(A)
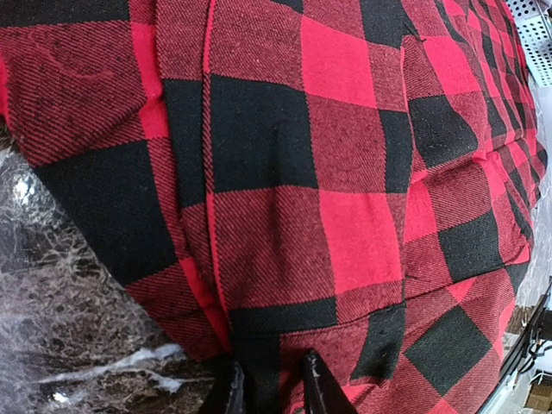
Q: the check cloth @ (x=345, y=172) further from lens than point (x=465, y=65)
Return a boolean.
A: False
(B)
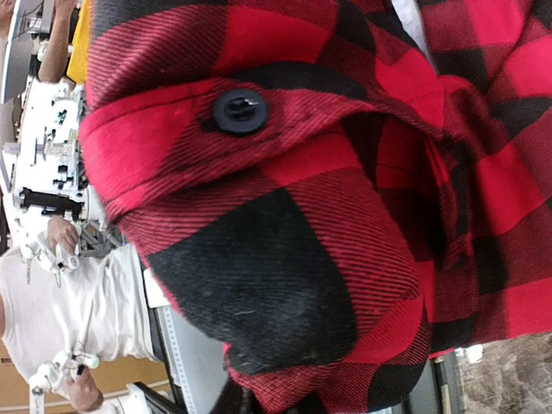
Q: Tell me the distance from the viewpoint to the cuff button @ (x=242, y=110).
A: 6.2 cm
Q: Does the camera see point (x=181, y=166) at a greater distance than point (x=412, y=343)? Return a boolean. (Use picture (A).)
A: False
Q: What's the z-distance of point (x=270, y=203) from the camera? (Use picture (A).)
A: 8.8 cm
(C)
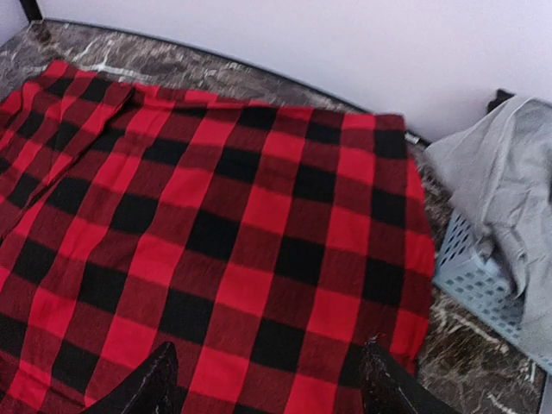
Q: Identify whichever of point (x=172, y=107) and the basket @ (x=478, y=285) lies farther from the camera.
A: Point (x=172, y=107)
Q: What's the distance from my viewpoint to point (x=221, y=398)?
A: 19.9 cm
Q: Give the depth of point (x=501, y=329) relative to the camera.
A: 23.4 cm
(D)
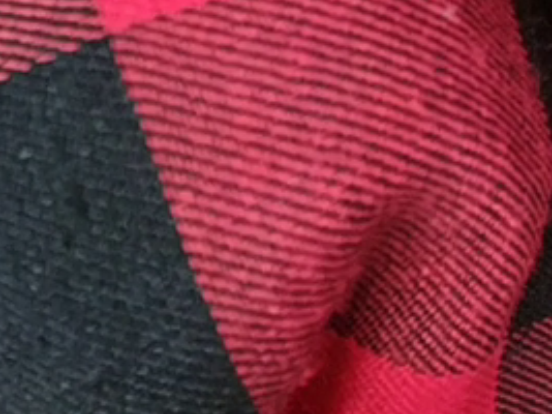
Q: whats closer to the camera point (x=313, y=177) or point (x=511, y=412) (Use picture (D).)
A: Point (x=313, y=177)
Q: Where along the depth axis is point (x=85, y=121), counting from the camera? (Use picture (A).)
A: 6.5 cm
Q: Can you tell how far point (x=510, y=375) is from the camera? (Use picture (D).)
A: 7.5 cm
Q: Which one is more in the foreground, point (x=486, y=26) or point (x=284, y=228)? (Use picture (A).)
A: Point (x=284, y=228)
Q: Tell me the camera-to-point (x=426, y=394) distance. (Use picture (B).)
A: 15.9 cm
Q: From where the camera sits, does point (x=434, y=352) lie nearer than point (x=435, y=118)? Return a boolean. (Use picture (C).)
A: True
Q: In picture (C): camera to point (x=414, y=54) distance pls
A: 28.8 cm
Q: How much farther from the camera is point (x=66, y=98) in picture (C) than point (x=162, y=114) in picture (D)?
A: 25.5 cm
